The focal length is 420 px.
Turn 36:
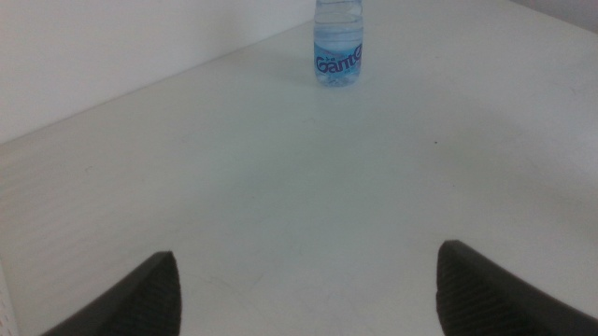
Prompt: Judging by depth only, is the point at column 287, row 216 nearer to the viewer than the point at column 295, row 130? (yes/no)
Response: yes

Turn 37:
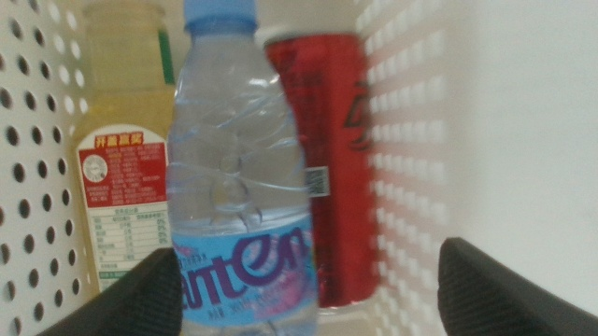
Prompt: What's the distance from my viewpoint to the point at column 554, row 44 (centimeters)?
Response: 26.2 cm

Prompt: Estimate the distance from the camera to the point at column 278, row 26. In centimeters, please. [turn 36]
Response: 69.9 cm

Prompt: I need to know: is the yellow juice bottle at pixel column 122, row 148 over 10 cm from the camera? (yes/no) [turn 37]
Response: yes

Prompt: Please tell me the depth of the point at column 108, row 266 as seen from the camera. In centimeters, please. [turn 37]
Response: 23.4 cm

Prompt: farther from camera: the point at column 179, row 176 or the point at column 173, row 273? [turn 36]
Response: the point at column 179, row 176

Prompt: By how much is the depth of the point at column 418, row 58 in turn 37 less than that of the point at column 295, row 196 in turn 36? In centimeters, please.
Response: 20.8 cm

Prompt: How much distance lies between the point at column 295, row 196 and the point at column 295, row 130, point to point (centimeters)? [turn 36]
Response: 12.1 cm

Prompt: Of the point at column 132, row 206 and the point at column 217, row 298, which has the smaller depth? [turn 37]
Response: the point at column 217, row 298

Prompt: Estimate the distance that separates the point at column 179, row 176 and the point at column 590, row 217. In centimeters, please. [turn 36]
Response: 43.3 cm

